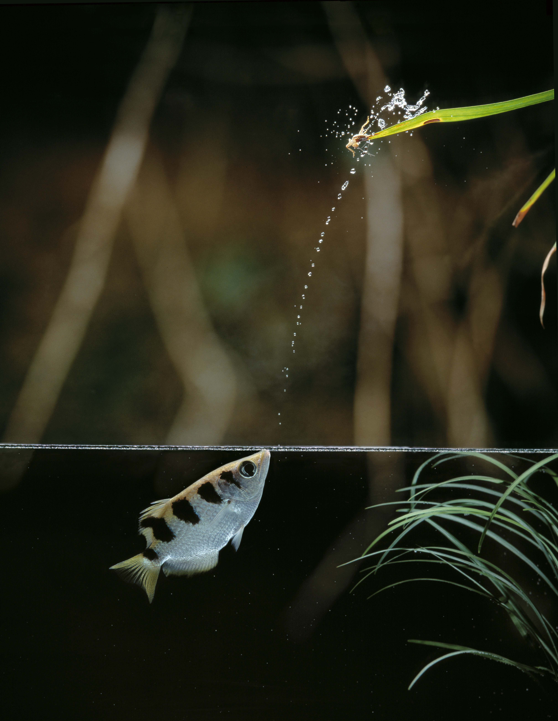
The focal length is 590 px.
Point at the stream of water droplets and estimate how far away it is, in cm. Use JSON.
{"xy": [364, 151], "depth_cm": 42.8}
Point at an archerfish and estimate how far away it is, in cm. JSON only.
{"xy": [197, 523], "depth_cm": 40.9}
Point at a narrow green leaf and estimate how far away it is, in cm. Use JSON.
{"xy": [463, 113], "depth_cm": 41.6}
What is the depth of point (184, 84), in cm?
43.1
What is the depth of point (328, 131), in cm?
42.9
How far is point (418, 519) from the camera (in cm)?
41.6
